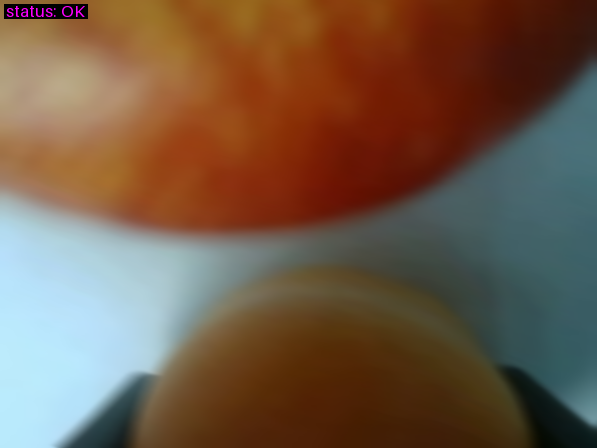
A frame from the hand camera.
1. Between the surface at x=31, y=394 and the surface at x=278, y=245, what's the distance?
6.7 cm.
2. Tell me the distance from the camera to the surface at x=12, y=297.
13.9 cm.
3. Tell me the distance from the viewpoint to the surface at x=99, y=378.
14.4 cm.
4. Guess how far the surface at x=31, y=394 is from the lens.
14.7 cm.
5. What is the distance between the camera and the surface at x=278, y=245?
13.2 cm.
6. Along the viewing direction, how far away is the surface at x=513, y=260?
13.2 cm.
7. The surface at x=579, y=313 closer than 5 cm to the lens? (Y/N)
N.
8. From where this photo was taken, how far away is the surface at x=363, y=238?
13.2 cm.
